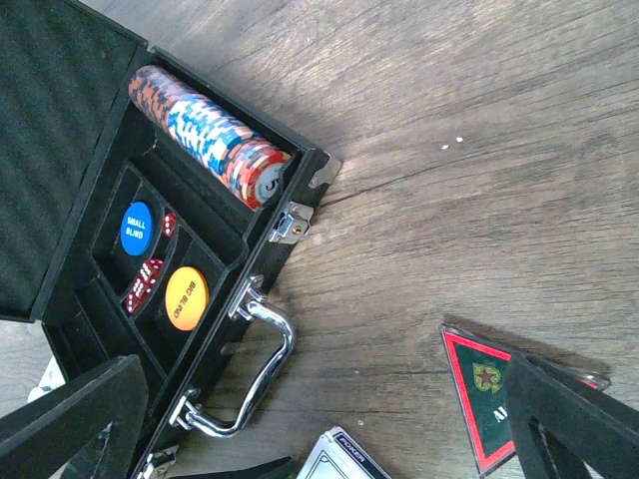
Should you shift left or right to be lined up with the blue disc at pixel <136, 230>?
Left, I think.

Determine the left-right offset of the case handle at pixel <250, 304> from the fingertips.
For the case handle at pixel <250, 304>: 1.8in to the left.

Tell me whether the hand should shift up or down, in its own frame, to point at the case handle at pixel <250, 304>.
To aim directly at the case handle at pixel <250, 304>, the end effector must shift, in its own frame, down.

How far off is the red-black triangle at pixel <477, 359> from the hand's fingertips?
4.3in, roughly.

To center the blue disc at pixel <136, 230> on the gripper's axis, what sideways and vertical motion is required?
The sideways and vertical offset from the gripper's axis to the blue disc at pixel <136, 230> is 6.6in to the left and 2.6in down.

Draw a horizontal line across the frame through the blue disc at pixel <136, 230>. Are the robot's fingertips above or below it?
In the frame, the robot's fingertips are below the blue disc at pixel <136, 230>.

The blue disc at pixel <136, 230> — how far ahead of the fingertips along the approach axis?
It's 9.6in.

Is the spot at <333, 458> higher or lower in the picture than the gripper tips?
The spot at <333, 458> is lower in the picture.

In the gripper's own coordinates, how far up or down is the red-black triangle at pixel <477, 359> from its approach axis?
For the arm to point straight at the red-black triangle at pixel <477, 359>, its up/down shift in gripper coordinates is 2.1in down.

